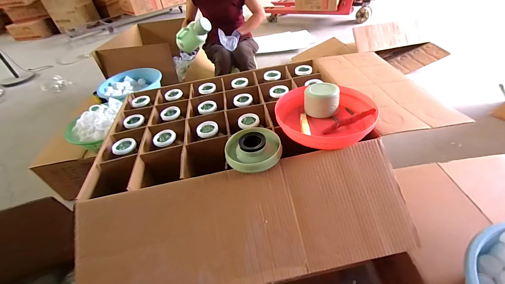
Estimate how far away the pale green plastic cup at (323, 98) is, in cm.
57.4
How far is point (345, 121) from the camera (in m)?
0.532
